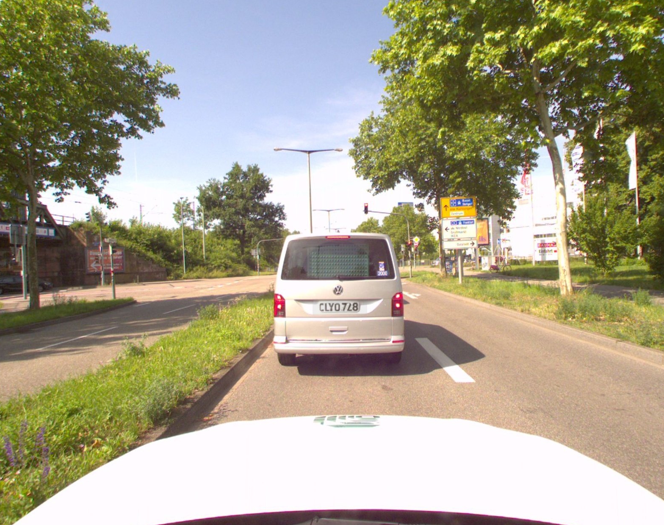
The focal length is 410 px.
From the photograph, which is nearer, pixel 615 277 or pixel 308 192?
pixel 615 277

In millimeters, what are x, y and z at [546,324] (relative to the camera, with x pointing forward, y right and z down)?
(9160, 4844, 1371)

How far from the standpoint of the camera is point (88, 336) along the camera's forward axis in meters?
10.2

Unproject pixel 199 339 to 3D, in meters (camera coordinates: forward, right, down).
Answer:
(6.79, -2.17, 1.25)

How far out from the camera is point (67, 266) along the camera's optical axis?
44874 millimetres

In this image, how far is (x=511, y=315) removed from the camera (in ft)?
36.4

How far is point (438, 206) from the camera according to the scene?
87.5 ft

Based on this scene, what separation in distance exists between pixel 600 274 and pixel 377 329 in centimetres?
2278

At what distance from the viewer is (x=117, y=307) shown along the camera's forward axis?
18324 mm

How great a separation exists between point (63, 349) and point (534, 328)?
10121 mm

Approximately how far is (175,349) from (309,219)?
25741mm

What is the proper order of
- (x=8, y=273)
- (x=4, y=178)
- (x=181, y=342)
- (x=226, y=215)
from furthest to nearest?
1. (x=226, y=215)
2. (x=8, y=273)
3. (x=4, y=178)
4. (x=181, y=342)

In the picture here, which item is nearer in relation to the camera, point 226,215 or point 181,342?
point 181,342

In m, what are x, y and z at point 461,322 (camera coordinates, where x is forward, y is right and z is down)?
(10.13, 3.21, 1.46)

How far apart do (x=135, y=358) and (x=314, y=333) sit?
2575 mm

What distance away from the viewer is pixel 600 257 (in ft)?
74.7

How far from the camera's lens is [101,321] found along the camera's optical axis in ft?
45.1

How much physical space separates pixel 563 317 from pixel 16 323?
15.1m

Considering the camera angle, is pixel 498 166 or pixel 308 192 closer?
pixel 498 166

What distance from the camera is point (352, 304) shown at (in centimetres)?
553

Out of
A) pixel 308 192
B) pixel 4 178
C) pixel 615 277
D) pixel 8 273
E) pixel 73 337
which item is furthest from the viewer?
pixel 8 273

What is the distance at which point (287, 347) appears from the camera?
17.9 ft

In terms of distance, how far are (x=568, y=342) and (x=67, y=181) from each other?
2142 centimetres
